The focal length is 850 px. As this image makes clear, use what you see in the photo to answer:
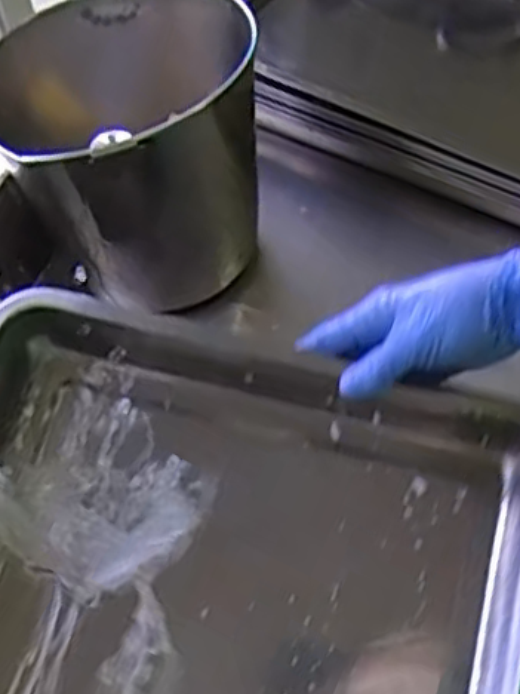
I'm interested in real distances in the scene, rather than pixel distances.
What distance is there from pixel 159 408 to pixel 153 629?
0.152 m

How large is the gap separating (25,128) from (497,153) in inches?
30.72

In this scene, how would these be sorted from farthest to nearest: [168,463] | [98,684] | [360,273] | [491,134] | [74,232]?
[491,134]
[360,273]
[74,232]
[168,463]
[98,684]

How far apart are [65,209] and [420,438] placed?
31.6 cm

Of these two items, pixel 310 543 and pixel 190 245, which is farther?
pixel 190 245

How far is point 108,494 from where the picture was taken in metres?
0.576

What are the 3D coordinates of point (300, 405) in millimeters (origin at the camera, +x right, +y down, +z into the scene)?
(28, 41, 589)

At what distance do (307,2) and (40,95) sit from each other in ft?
1.909

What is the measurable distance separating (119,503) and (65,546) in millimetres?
43

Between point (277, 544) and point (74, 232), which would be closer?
point (277, 544)

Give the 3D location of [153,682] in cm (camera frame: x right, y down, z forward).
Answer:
(-6.7, 21.1, 52.8)

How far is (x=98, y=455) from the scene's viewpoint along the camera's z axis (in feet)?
1.926

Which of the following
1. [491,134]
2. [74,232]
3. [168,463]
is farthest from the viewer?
[491,134]

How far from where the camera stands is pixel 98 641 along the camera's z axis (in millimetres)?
532

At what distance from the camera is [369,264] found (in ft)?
2.728

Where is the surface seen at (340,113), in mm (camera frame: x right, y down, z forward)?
(75, -215, 801)

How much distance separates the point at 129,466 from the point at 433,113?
0.850 metres

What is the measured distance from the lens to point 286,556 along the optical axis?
22.04 inches

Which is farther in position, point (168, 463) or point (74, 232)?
point (74, 232)

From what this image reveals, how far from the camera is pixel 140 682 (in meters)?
0.527

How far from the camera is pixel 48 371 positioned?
0.601 metres

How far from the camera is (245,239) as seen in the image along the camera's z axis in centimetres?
76.2

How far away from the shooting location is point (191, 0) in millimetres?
713
